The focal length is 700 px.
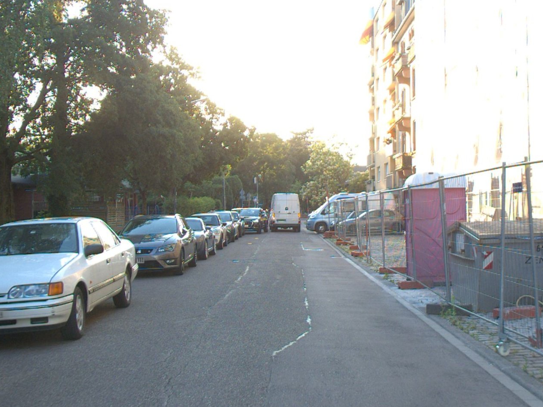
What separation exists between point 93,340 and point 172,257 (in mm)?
8260

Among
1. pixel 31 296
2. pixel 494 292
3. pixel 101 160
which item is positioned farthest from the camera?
pixel 101 160

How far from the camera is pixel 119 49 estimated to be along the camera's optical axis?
29.3 meters

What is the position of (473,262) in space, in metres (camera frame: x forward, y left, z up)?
(10.65, -3.15, -0.88)

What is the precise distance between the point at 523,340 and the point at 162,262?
10.7m

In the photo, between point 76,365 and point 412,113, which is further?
point 412,113

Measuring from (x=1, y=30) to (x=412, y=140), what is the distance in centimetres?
3347

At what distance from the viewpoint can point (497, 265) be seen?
10074 mm

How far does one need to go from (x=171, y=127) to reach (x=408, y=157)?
69.9 ft

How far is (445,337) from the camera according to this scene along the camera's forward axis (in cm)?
857

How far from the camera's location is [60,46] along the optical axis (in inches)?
1002

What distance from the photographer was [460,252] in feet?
38.0

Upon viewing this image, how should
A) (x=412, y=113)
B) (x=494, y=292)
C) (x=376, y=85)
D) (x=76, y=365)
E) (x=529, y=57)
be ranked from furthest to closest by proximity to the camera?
(x=376, y=85) → (x=412, y=113) → (x=529, y=57) → (x=494, y=292) → (x=76, y=365)

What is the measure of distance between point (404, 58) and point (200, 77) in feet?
56.7

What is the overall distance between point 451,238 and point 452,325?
3.25m

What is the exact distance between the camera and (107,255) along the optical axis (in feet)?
32.9

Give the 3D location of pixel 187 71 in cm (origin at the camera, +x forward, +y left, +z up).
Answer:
(5614, 674, 1009)

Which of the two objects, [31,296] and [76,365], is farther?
[31,296]

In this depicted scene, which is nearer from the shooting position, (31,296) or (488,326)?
(31,296)

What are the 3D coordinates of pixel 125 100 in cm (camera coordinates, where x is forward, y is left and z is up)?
(2654, 549, 371)

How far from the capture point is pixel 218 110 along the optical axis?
57.8m

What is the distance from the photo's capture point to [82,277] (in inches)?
339

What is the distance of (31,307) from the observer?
25.6 ft
